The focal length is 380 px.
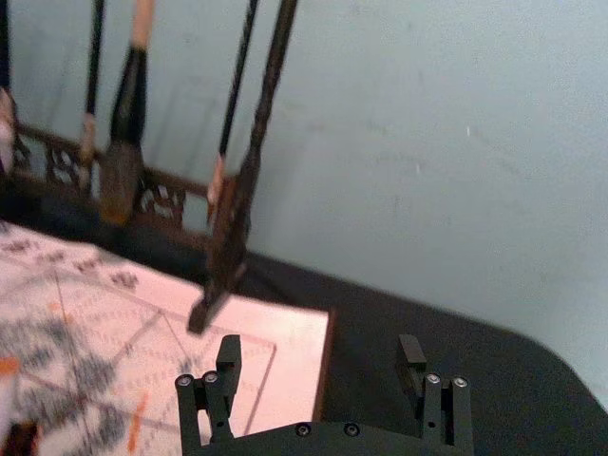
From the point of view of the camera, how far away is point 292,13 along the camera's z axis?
0.26 meters

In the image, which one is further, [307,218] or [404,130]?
[307,218]

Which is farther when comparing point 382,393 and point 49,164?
point 49,164

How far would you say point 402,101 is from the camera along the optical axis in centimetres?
39.3

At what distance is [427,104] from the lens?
39.0 cm

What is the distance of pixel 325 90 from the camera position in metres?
0.40

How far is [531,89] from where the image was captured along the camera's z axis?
372mm

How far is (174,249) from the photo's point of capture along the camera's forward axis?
41.0cm

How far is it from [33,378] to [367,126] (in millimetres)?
357

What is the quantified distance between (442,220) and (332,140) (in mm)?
154

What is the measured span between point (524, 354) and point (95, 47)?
19.68 inches

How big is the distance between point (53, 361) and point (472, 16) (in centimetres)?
45.5

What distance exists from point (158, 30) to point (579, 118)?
452mm

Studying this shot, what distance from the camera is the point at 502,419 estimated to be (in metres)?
0.30

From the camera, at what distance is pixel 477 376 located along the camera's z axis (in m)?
0.34

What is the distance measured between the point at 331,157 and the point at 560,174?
0.24m

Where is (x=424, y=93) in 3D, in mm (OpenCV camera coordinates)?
(127, -140, 387)

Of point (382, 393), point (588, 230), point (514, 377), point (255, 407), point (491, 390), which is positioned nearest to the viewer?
point (255, 407)

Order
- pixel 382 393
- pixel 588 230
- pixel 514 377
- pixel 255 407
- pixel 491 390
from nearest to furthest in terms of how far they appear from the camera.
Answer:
1. pixel 255 407
2. pixel 382 393
3. pixel 491 390
4. pixel 514 377
5. pixel 588 230

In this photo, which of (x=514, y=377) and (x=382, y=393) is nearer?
(x=382, y=393)

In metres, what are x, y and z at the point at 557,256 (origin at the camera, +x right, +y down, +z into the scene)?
(0.287, 0.031, 0.417)

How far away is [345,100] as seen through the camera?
0.40 m

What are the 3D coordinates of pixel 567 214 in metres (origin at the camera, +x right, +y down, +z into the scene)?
(0.289, -0.015, 0.402)
